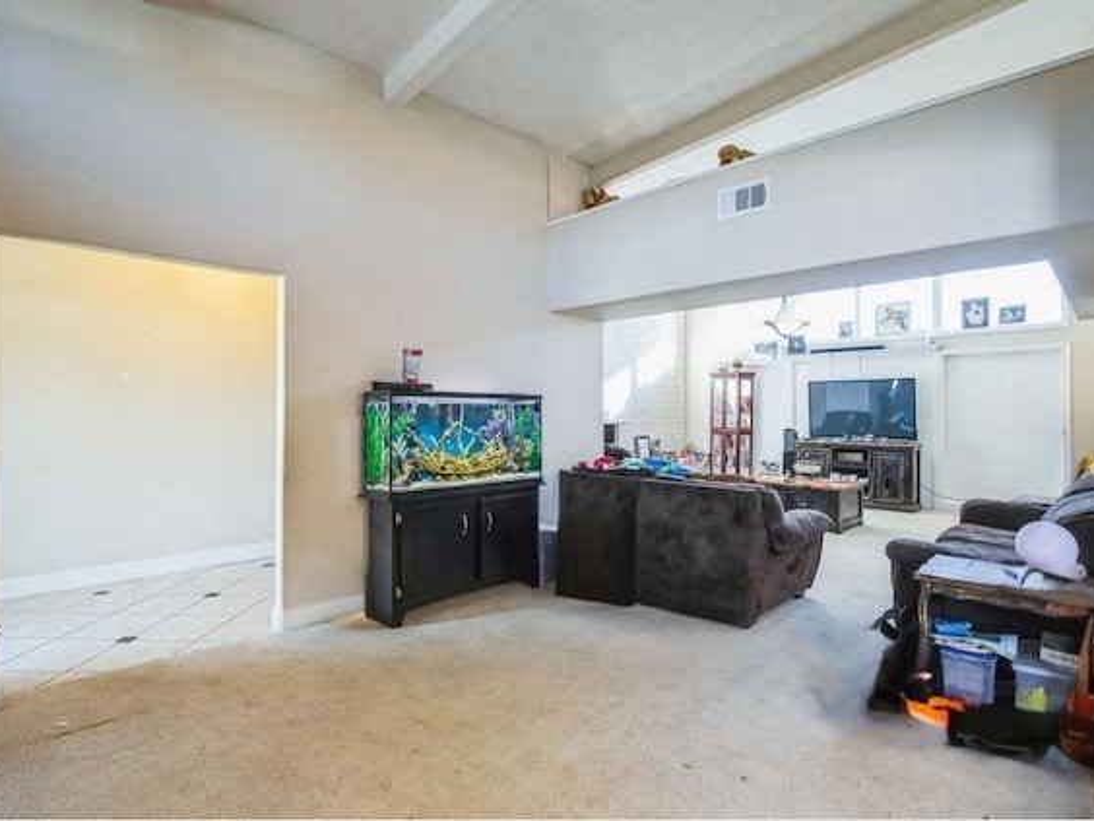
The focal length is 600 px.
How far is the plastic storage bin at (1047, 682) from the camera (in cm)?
227.3
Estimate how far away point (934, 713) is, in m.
2.40
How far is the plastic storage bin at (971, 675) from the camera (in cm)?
237.5
